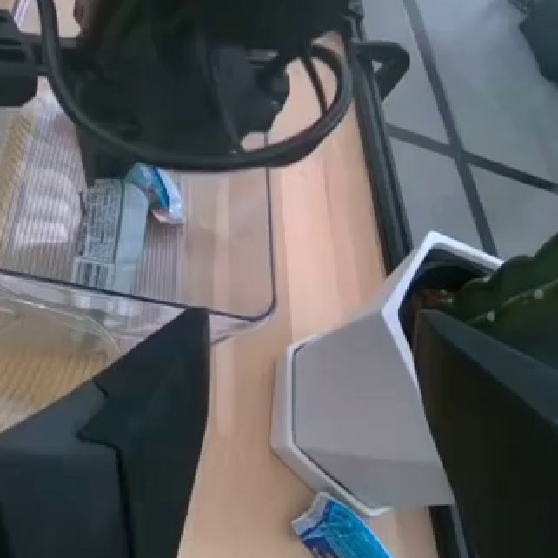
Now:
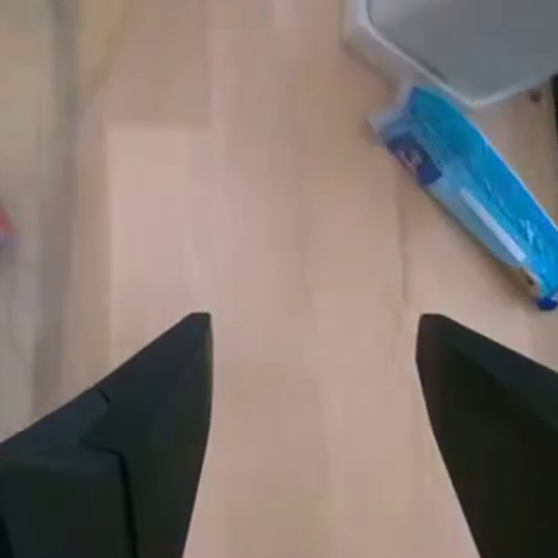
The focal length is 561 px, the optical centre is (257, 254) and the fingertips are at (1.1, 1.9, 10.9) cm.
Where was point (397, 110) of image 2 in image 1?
[314, 517]
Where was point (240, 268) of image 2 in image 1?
out of view
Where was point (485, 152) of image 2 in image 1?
out of view
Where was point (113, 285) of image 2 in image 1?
out of view
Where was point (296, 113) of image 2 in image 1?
[232, 515]
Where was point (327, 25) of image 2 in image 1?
[258, 434]
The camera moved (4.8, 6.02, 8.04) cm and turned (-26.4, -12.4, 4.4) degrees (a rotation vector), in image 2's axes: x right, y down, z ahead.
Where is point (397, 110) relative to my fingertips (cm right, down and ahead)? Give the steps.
Same point in image 1: (314, 517)
Lens distortion: small
Without the rotation = (314, 517) rotated by (26.4, 12.4, -4.4) degrees = (441, 237)
Disparity in y = 237 - 110 = 127 px
Pixels from centre = 237 - 254 = -17 px
Depth = (focal length * move down - pixels from centre * move ahead) / disparity = (561 * 6.02 - (-17) * 8.04) / 127 = (3377.22 - (-136.68)) / 127 = 3513.9 / 127 = 27.7 cm
Right of the camera = (x - centre x) * depth / focal length = (397 - 257) * 27.7 / 561 = 6.9 cm
Down from the camera = (y - centre y) * depth / focal length = (110 - 254) * 27.7 / 561 = -7.1 cm
From the fingertips = (right, down, depth) - fingertips = (6.9, -7.1, 27.7) - (1.1, 1.9, 10.9) = (5.8, -9.0, 16.8) cm
Between the fingers? no
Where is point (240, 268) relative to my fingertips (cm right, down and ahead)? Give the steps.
Same point in image 1: out of view, so can't triangulate
Estimated depth: about 26.2 cm
Right of the camera = (x - centre x) * depth / focal length = (240 - 257) * 26.2 / 561 = -0.8 cm
Down from the camera = (y - centre y) * depth / focal length = (268 - 254) * 26.2 / 561 = 0.7 cm
From the fingertips = (right, down, depth) - fingertips = (-0.8, 0.7, 26.2) - (1.1, 1.9, 10.9) = (-1.9, -1.2, 15.3) cm
Between the fingers? no
